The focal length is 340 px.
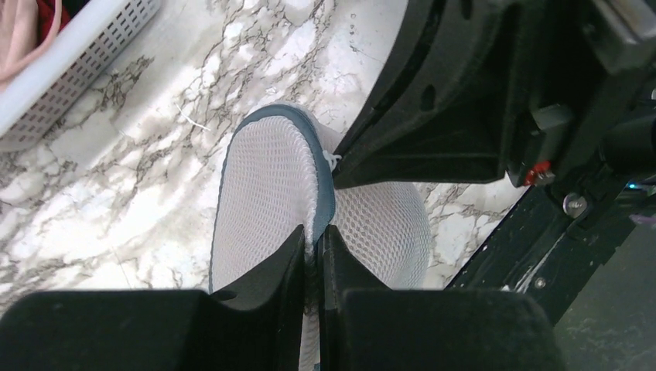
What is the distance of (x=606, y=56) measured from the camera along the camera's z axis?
68 mm

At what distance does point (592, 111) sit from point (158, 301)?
4.35 inches

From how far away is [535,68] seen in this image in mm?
87

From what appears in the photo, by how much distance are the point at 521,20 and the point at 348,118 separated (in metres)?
0.279

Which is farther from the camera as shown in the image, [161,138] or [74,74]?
[161,138]

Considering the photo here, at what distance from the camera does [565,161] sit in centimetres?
12.0

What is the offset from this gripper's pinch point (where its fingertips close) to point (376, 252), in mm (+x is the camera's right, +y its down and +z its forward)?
(31, 15, 28)

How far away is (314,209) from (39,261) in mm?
308

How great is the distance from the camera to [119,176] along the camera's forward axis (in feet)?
1.026

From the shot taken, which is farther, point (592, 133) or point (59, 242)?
point (59, 242)

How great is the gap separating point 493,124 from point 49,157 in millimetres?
366

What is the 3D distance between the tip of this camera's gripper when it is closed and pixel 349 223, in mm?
28

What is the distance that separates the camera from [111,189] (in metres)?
0.311

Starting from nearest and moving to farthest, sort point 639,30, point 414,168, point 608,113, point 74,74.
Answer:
1. point 639,30
2. point 608,113
3. point 414,168
4. point 74,74

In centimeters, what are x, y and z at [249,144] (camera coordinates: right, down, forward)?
(-5.1, -2.8, 20.9)

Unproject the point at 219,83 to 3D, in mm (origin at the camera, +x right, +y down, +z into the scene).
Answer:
(-111, -105, 331)

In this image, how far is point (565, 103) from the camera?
101 millimetres

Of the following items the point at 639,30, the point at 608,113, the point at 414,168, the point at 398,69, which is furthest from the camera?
the point at 414,168

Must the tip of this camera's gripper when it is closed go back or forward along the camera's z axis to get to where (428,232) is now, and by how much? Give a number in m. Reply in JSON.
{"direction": "forward", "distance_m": 0.067}

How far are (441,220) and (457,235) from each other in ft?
0.080

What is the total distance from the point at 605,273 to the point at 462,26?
1.432 feet

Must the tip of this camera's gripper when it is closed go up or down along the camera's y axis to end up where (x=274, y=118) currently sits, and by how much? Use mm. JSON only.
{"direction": "up", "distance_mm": 57}

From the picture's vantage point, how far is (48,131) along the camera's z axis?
30.5cm

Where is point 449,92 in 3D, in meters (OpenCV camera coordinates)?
(0.034, -0.028, 0.097)

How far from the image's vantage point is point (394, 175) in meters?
0.162

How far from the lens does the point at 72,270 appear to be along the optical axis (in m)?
0.303

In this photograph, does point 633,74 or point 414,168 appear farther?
point 414,168
